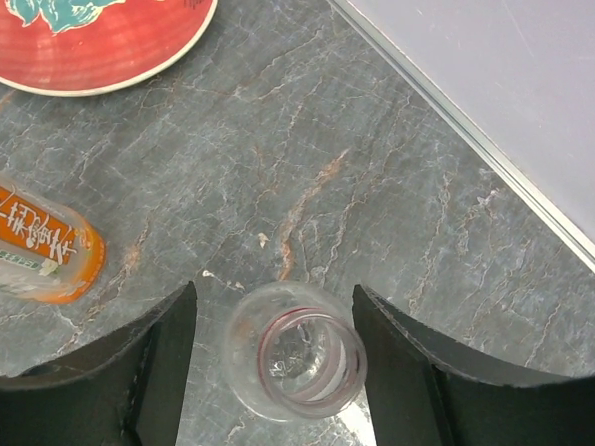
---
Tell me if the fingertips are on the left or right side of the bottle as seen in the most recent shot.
right

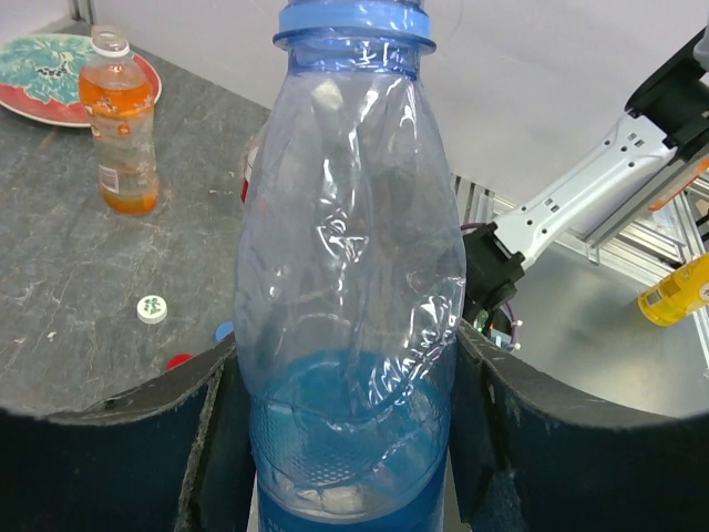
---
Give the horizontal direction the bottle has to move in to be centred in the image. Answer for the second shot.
right

